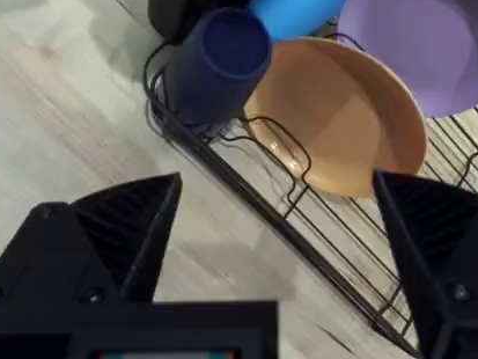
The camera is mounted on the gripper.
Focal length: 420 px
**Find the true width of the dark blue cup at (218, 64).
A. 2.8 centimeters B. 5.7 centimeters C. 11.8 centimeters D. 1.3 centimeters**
B

